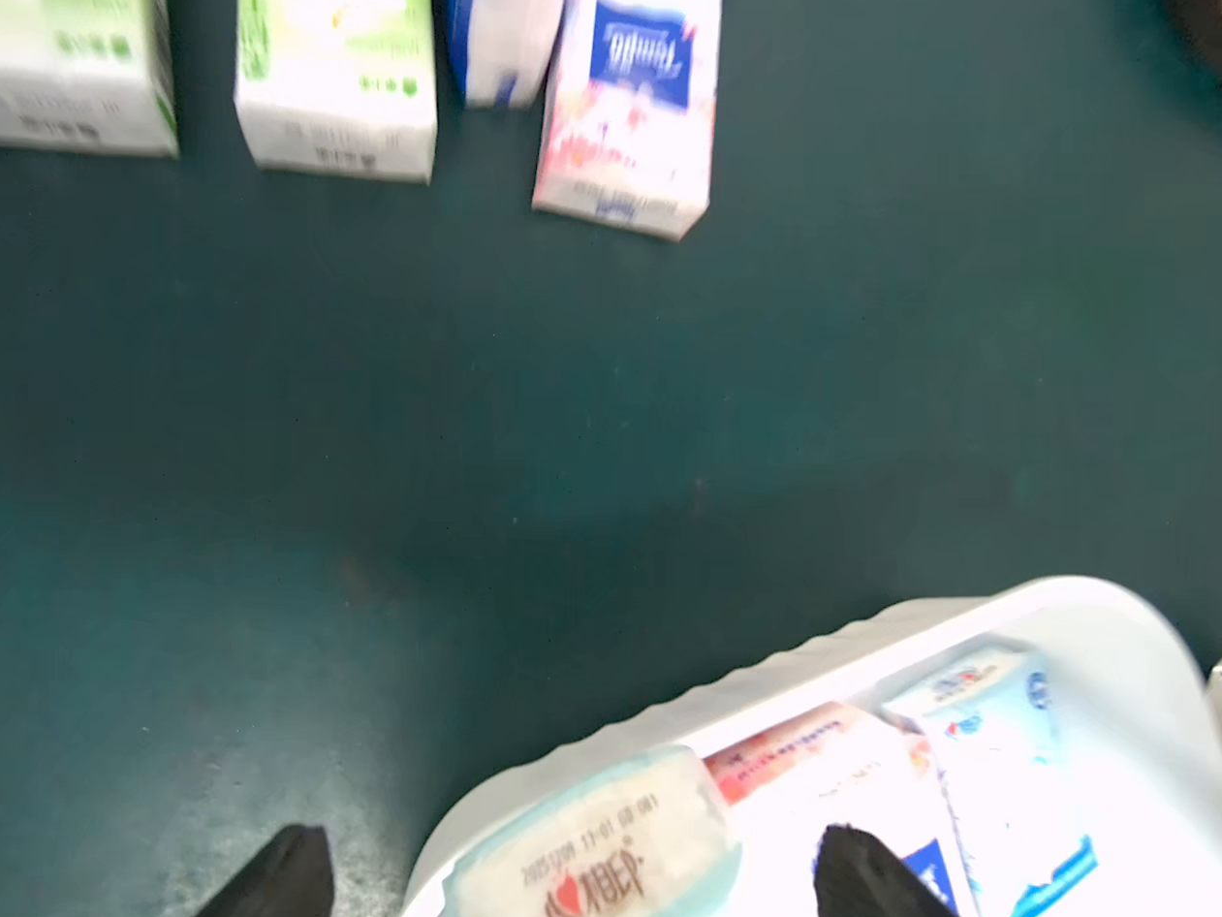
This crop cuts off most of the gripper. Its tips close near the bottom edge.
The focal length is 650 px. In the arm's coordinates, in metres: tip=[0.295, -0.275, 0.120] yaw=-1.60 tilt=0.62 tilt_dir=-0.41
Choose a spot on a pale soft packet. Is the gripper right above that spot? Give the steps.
Pale soft packet: pixel (594, 881)
Spot straight below the gripper: (488, 713)
Gap right in the image ≈ 0.011 m
Gap up in the image ≈ -0.015 m
Image right, in the arm's axes = (cos(yaw), sin(yaw)) = (cos(-1.60), sin(-1.60)) = (-0.029, -1.000)
Image up, in the arm's axes = (-sin(yaw), cos(yaw)) = (1.000, -0.029)
Move = gap right · image right + gap up · image up = 0.011 · (-0.029, -1.000) + (-0.015) · (1.000, -0.029) = (-0.015, -0.011) m
Goal = tip + move = (0.295, -0.275) + (-0.015, -0.011) = (0.280, -0.286) m
Length of the move = √((-0.015)² + (-0.011)²) = 0.019 m
Lined up (within 0.02 m)? 0.019 < 0.02, so yes
